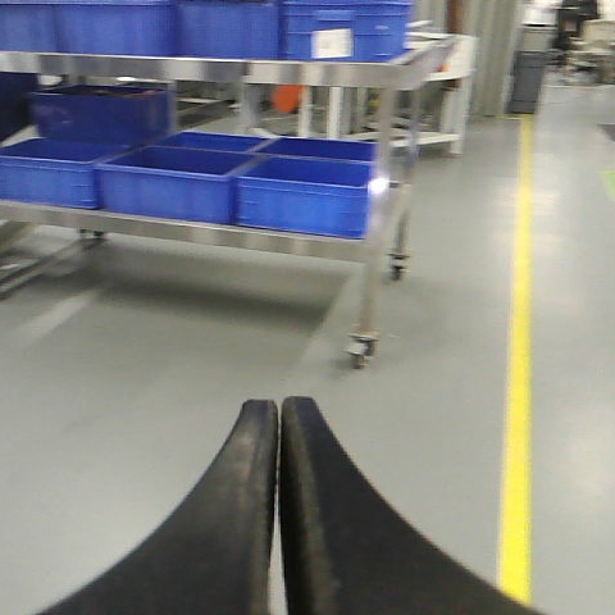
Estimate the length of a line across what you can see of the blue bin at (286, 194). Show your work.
Actual span: about 40.7 cm
Edges: (239, 190), (368, 201)
Span in pixels = sqrt((368 - 239)^2 + (201 - 190)^2) = 129 px
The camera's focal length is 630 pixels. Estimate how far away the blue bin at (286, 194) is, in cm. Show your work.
Depth = focal length * actual span / span in pixels = 630 * 40.7 / 129 = 198.8 cm
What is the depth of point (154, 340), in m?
2.13
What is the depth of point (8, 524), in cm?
136.3
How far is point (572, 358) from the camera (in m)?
2.05
